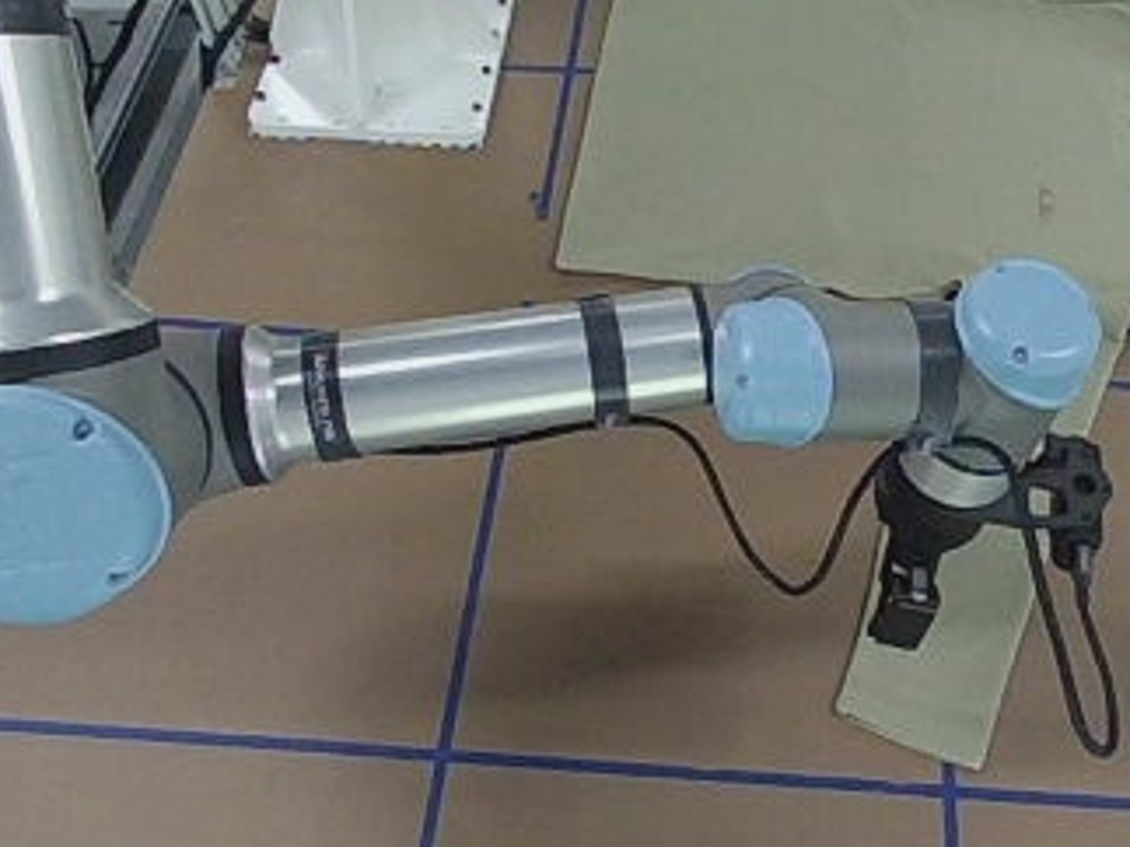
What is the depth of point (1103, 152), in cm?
140.5
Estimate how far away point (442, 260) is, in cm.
131.3
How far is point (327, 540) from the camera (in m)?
1.13
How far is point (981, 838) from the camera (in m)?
0.98
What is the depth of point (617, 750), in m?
1.02
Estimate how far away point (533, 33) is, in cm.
151.8
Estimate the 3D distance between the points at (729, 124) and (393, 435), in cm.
77.6
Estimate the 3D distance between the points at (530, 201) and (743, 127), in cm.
25.4
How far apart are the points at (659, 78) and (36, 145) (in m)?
0.96
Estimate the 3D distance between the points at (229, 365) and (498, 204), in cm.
65.6
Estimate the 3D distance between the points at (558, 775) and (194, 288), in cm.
63.1
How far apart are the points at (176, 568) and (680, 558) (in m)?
0.43
